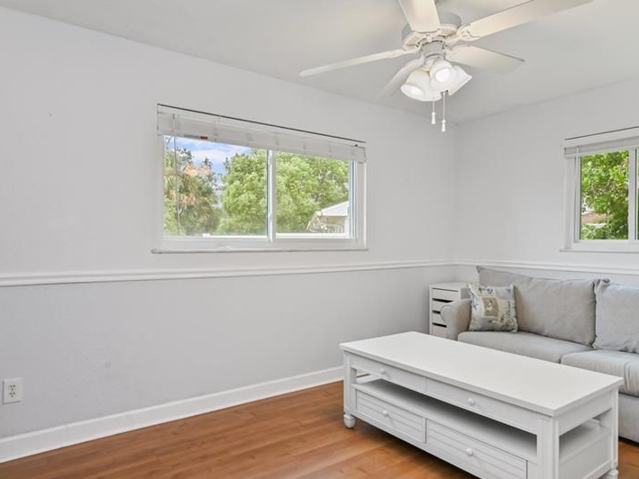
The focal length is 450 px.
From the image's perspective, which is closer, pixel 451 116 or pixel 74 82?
pixel 74 82

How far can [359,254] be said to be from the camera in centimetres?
381

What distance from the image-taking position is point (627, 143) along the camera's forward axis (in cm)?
344

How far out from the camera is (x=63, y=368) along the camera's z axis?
2396 millimetres

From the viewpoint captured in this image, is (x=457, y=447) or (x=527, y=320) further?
(x=527, y=320)

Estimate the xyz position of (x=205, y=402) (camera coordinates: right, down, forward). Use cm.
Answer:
(-75, 108, 290)

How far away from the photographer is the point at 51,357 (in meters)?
2.36

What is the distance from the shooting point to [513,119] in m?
4.12

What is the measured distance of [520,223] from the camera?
4.08 m

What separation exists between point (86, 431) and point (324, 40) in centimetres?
265

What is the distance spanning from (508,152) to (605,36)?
154 centimetres

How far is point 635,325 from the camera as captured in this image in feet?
9.54

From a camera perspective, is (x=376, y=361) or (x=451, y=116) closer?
(x=376, y=361)

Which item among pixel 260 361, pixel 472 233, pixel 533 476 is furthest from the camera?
pixel 472 233

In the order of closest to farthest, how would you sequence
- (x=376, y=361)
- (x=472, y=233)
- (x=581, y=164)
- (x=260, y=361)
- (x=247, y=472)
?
(x=247, y=472) < (x=376, y=361) < (x=260, y=361) < (x=581, y=164) < (x=472, y=233)

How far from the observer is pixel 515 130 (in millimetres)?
4105

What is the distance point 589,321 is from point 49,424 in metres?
3.45

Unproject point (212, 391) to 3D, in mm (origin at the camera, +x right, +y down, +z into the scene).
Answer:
(-721, 1019, 2947)

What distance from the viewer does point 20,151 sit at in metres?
2.29

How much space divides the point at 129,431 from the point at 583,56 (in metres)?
3.66

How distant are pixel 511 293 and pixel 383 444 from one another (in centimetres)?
167

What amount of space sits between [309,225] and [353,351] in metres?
1.23

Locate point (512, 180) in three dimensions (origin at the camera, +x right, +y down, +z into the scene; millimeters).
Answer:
(1746, -534, 4144)
